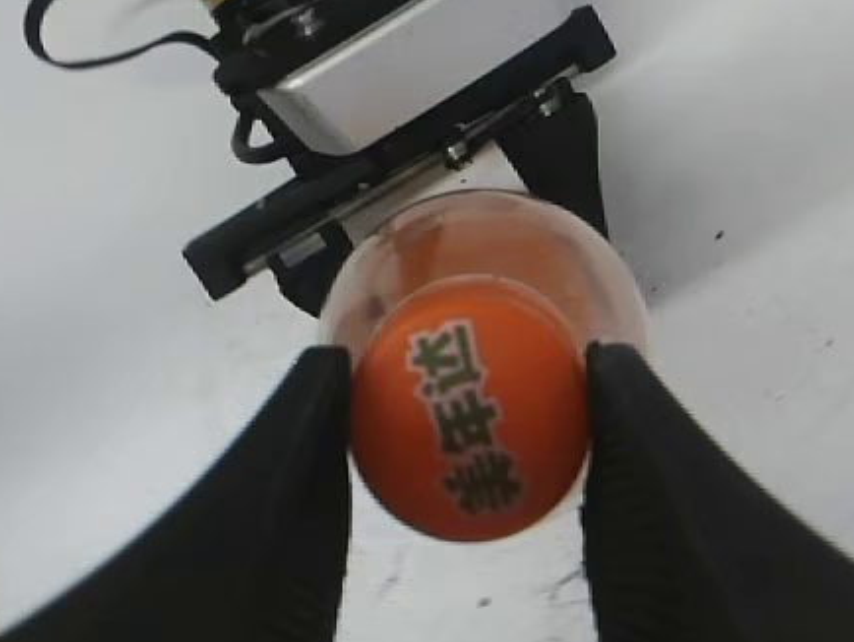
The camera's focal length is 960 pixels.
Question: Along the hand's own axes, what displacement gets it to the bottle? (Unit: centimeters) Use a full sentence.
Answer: I can touch the bottle with my fingertips by moving 0.0 centimeters to the left, 2.0 centimeters up and 0.4 centimeters back.

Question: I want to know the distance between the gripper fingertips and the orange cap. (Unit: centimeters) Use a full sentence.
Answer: The distance separating the orange cap from the fingertips is 1.6 centimeters.

